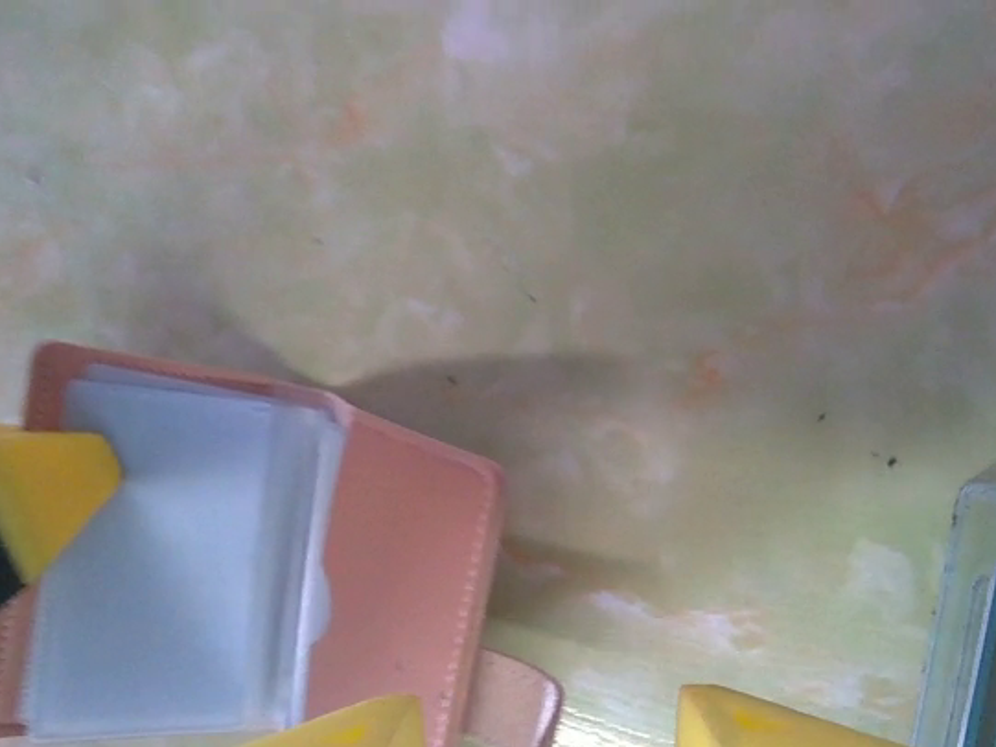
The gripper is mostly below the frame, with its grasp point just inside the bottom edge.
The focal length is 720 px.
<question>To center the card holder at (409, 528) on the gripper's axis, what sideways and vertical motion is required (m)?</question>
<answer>0.033 m left, then 0.021 m down</answer>
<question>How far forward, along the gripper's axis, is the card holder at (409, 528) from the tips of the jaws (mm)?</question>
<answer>81 mm</answer>
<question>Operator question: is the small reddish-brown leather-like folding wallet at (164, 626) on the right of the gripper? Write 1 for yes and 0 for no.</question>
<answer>0</answer>
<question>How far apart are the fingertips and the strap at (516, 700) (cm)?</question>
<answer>9.9 cm</answer>
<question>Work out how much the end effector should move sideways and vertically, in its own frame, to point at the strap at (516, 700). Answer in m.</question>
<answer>0.007 m left, then 0.067 m down</answer>
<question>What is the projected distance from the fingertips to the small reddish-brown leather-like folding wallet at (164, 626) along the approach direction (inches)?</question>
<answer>3.4 in</answer>
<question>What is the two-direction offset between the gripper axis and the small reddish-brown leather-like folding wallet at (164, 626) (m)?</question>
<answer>0.104 m left, then 0.056 m down</answer>
